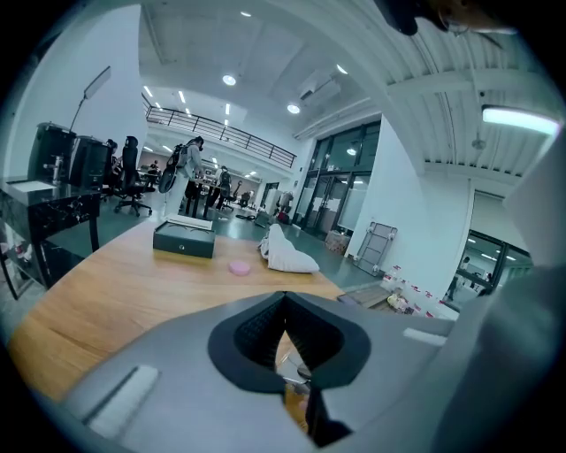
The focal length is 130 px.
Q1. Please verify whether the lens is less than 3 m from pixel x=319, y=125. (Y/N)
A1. N

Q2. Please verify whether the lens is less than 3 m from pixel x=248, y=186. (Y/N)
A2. N

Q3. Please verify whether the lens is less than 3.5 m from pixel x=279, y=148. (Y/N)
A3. N

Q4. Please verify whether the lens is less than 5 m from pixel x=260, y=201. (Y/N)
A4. N

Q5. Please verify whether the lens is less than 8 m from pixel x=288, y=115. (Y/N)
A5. Y

